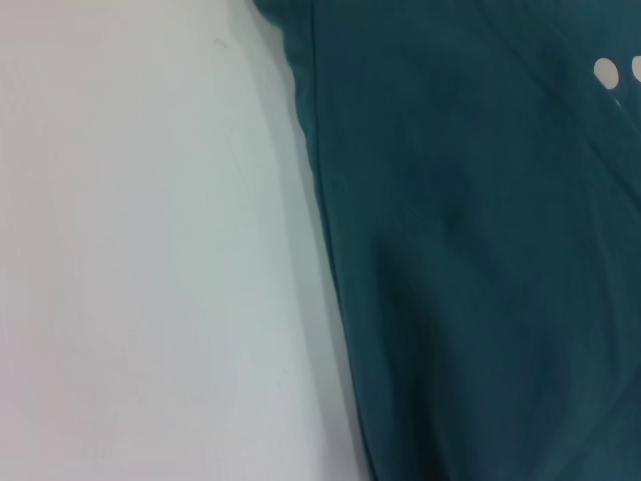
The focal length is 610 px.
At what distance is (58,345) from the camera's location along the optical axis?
0.174 metres

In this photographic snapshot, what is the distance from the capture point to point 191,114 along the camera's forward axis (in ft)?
0.657

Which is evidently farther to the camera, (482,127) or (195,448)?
(482,127)

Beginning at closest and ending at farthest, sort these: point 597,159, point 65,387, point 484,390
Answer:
1. point 65,387
2. point 484,390
3. point 597,159

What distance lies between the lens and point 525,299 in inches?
8.42

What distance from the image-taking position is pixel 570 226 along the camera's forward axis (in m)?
0.230

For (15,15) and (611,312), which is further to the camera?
(611,312)

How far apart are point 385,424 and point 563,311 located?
77 mm

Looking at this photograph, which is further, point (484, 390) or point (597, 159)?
point (597, 159)

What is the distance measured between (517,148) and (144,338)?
15.0 cm

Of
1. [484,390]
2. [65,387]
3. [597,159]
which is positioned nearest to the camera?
[65,387]

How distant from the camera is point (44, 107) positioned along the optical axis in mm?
186

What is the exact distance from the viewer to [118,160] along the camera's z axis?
0.190 meters

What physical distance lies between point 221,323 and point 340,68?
97mm

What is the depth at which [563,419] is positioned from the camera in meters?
0.206

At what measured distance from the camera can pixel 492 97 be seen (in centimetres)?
23.2

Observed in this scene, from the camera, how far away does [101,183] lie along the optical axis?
0.612 feet

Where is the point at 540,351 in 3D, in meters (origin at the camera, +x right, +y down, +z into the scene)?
(0.077, 0.037, 0.210)

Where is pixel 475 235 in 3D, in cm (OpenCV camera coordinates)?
(5.6, -0.3, 21.4)

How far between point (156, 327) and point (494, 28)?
0.171 m

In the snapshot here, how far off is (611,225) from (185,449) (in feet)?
0.576

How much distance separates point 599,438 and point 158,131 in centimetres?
18.0

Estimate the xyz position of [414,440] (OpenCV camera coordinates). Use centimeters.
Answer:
(3.2, 6.2, 19.5)
